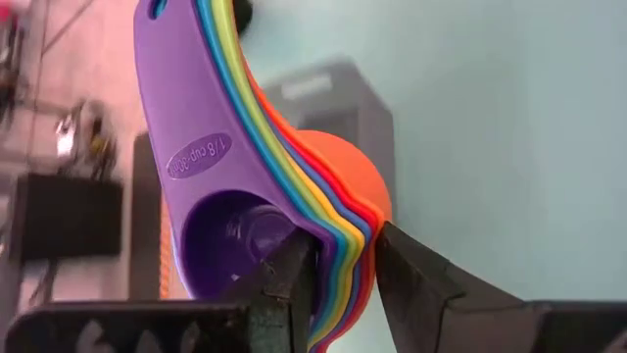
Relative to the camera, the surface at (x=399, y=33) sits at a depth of 322 millimetres.
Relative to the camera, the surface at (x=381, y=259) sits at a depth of 92 millimetres.
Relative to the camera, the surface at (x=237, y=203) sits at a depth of 114 millimetres.
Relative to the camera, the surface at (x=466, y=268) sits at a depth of 260 millimetres.
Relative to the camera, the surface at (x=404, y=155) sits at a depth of 304 millimetres.
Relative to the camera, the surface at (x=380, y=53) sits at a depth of 331 millimetres.
